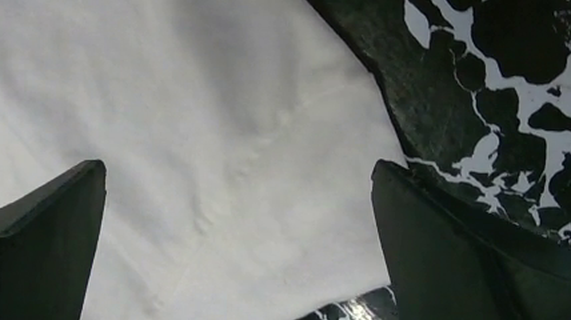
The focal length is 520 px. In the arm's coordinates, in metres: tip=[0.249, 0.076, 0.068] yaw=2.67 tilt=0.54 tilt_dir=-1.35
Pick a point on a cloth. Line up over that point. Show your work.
Cloth: at (38, 2)
Where the gripper would land: (282, 110)
Error right in the picture ≈ -0.082 m
Error up in the picture ≈ 0.037 m
Picture right, in the arm's axes = (cos(yaw), sin(yaw)) = (cos(2.67), sin(2.67)) = (-0.891, 0.454)
Picture up, in the arm's axes = (-sin(yaw), cos(yaw)) = (-0.454, -0.891)
Move = error right × picture right + error up × picture up = -0.082 × (-0.891, 0.454) + 0.037 × (-0.454, -0.891) = (0.056, -0.070) m
Goal = tip + move = (0.249, 0.076) + (0.056, -0.070) = (0.305, 0.006) m
Length of the move = √(0.056² + (-0.070)²) = 0.090 m
Already lined up (within 0.02 m)? 0.090 ≥ 0.02, so no
